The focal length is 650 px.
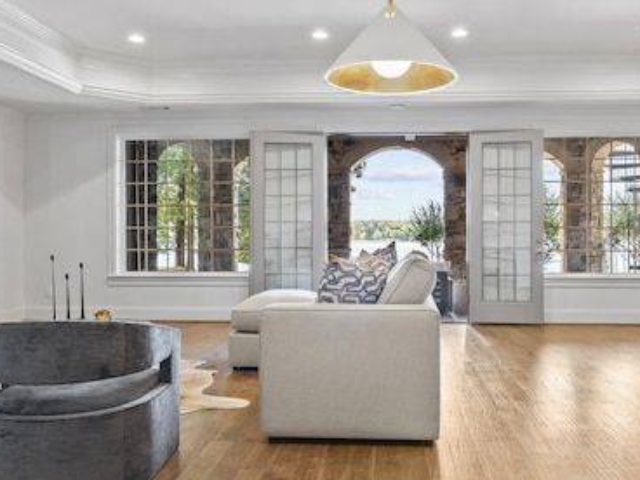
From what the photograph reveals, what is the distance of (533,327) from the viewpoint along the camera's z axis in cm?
718

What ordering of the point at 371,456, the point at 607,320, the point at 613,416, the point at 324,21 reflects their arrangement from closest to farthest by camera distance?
the point at 371,456 < the point at 613,416 < the point at 324,21 < the point at 607,320

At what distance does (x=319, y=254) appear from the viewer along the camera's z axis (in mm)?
7696

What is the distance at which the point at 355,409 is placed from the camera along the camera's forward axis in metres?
3.04

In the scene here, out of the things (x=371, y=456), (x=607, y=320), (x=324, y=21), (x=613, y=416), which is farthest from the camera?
(x=607, y=320)

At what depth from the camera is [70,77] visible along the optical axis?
6734mm

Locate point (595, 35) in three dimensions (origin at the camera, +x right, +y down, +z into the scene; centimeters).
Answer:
(261, -193, 606)

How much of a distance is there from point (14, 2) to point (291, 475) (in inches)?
185

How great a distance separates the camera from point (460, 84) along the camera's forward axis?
692cm

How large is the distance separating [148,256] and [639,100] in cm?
603

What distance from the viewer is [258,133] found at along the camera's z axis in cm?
771

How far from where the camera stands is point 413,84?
3.98 m

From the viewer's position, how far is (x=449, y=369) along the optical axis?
4.94 meters

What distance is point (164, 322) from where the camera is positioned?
26.0ft

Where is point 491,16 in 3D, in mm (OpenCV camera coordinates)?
(1488, -1931, 5613)

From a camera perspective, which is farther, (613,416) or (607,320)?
(607,320)

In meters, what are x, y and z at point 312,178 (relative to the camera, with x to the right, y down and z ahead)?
(-0.08, -0.72, 7.74)

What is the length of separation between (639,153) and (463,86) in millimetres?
2860

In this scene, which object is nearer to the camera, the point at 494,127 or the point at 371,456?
the point at 371,456

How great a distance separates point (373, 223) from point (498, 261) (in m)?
4.87

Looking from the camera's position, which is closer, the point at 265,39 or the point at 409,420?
the point at 409,420

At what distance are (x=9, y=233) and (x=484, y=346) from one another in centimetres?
560

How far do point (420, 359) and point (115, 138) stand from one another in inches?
240
